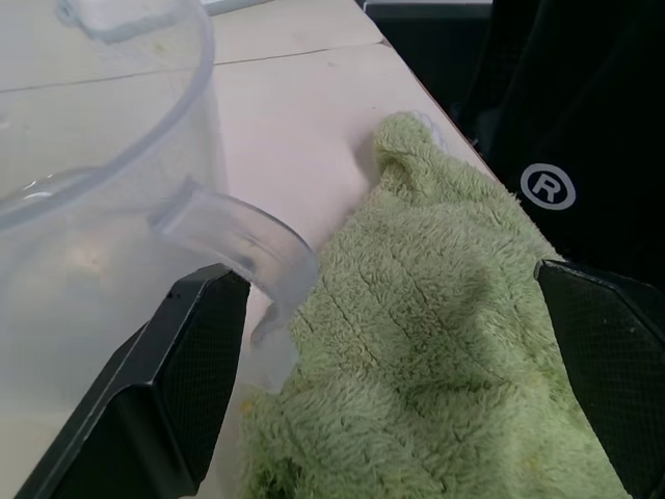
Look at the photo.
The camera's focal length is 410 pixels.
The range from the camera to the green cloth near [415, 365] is 0.106 m.
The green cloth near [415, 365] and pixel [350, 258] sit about 0.038 m from each other.
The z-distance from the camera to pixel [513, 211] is 0.139 m.
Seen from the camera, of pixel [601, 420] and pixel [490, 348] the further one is pixel [490, 348].
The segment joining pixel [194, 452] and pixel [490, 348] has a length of 0.077 m.
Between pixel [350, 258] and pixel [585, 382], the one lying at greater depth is pixel [350, 258].
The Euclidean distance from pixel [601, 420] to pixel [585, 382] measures 0.007 m.
